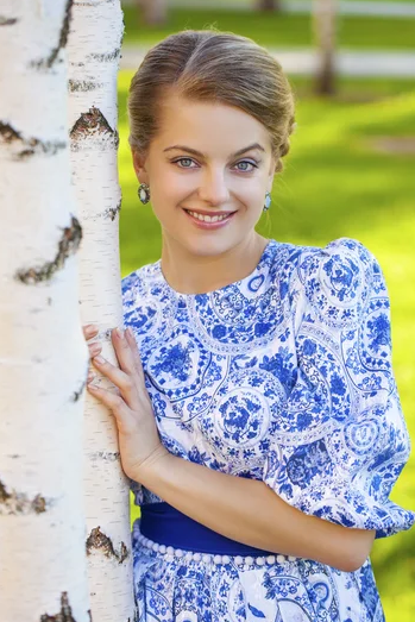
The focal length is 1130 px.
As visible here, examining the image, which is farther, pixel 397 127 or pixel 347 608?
pixel 397 127

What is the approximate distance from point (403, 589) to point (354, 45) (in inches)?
751

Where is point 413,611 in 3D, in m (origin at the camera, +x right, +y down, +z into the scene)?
(0.64, 0.94, 3.51)

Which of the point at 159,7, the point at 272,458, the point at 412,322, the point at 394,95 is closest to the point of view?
the point at 272,458

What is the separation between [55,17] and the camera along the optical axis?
4.83 feet

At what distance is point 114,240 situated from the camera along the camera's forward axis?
2.04 meters

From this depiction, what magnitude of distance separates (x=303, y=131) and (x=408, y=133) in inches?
45.2

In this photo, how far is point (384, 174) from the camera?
10.4 m

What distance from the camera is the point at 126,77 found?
618 inches

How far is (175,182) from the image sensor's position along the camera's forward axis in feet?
7.48

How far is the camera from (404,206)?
30.0 ft

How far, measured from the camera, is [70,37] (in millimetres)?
1898

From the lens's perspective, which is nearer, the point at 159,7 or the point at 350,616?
the point at 350,616

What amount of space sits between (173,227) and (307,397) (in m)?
0.46

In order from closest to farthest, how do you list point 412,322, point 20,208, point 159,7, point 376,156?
point 20,208 → point 412,322 → point 376,156 → point 159,7

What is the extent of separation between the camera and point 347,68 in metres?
18.3

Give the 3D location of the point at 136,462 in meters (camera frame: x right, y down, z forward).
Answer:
(-0.13, 0.28, 2.12)

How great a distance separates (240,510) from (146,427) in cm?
26

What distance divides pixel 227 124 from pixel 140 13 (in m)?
23.1

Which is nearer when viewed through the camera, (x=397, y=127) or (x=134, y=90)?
(x=134, y=90)

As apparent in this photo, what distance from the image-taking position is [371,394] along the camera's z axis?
2.21 meters

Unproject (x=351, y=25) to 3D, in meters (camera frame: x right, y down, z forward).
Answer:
(3.21, -6.37, 25.29)

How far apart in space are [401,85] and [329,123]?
367 cm
